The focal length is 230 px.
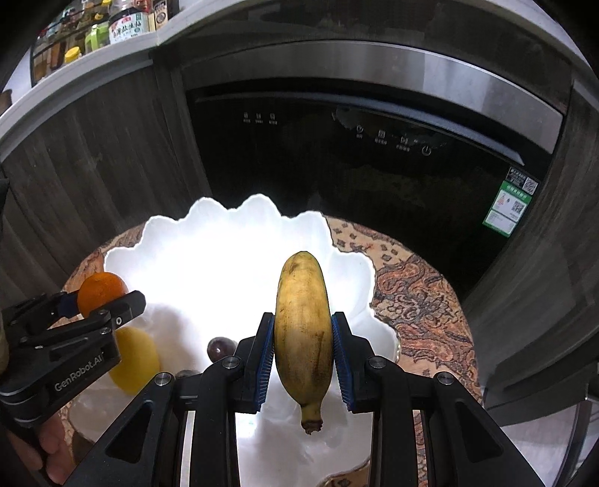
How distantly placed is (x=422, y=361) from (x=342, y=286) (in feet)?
0.344

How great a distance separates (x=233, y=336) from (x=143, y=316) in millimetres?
104

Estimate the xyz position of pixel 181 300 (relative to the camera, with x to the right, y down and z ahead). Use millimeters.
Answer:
(-125, 44, 213)

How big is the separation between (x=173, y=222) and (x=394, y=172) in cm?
26.5

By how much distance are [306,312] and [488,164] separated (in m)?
0.244

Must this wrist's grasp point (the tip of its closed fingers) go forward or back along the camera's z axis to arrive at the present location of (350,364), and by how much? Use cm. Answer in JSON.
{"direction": "back", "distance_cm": 5.1}

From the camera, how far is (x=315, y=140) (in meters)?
0.290

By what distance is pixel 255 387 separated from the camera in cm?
6.8

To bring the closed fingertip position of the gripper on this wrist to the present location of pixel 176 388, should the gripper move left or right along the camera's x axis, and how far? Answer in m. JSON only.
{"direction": "left", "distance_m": 0.046}

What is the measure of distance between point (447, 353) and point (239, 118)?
1.416ft

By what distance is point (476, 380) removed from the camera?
0.149 metres

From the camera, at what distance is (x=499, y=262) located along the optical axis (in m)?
0.235

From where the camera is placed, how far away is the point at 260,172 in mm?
394

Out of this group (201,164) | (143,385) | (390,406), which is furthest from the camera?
(201,164)

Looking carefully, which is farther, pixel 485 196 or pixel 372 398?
pixel 485 196

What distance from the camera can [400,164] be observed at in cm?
24.7

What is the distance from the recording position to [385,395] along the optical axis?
2.29 inches

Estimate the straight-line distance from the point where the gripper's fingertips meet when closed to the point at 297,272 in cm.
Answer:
2.8

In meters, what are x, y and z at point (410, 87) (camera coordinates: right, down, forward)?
(0.112, -0.176, 0.172)

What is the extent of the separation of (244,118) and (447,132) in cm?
30.0

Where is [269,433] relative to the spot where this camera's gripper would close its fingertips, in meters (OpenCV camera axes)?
(-0.026, 0.098, 0.008)

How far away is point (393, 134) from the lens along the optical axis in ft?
0.734

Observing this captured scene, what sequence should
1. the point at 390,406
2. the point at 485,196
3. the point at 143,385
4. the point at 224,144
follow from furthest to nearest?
the point at 224,144 → the point at 485,196 → the point at 143,385 → the point at 390,406

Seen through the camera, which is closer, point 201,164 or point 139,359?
point 139,359

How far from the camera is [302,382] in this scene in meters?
0.095

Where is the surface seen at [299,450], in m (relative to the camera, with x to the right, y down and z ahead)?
(-0.002, 0.133, 0.119)
